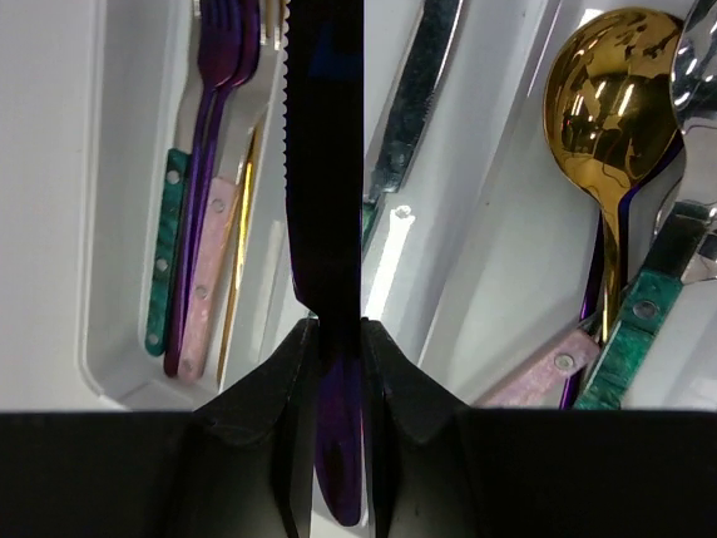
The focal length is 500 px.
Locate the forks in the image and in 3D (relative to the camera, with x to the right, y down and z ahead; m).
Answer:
(208, 114), at (-0.066, -0.068, 0.213)

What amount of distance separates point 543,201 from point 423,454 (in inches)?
6.05

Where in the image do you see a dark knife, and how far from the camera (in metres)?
(324, 152), 0.122 metres

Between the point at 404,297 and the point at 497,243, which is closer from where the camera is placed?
the point at 497,243

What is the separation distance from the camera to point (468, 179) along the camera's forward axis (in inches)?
7.36

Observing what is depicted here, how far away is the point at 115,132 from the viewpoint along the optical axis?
8.25 inches

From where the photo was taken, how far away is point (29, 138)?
27.4 cm

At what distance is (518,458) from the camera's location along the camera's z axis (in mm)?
32

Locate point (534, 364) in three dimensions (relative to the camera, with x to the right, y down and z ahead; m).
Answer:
(0.065, 0.035, 0.186)

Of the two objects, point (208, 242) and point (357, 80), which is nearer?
point (357, 80)

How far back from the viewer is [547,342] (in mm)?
191

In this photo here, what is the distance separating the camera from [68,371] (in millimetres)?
316

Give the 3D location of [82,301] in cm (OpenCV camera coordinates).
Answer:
(-13.4, 1.6, 23.3)

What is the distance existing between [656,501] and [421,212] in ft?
0.56

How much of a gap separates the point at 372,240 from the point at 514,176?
0.06m

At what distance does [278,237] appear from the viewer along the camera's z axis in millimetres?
222

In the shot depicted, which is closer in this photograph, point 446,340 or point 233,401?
point 233,401

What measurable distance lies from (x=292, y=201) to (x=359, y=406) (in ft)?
0.20

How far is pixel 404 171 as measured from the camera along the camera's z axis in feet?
0.63
